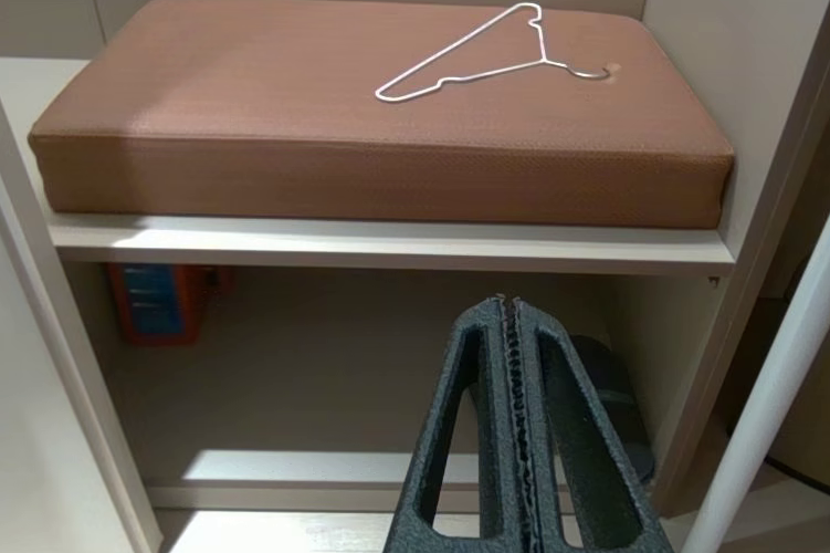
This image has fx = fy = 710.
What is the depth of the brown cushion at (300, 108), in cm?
73.8
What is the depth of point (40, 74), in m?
1.01
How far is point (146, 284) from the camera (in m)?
1.05
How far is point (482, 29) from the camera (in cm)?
92.8
